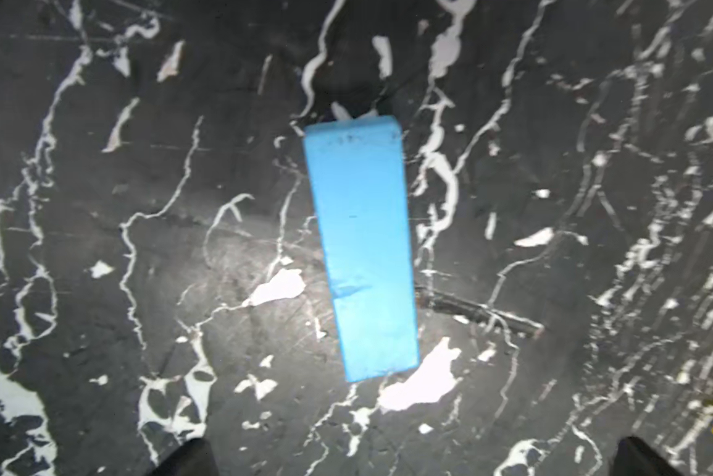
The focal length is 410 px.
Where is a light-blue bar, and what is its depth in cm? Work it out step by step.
Location: (361, 247)
Endpoints: (349, 119), (393, 373)
Span in the image = √((393 − 349)² + (373 − 119)²) = 258 px
Actual span ≈ 8.9 cm
Depth = focal length × actual span ÷ span in the image = 410 × 8.9 ÷ 258 = 14.1 cm
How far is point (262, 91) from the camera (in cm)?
12.7
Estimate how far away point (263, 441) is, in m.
0.177
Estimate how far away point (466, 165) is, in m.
0.149
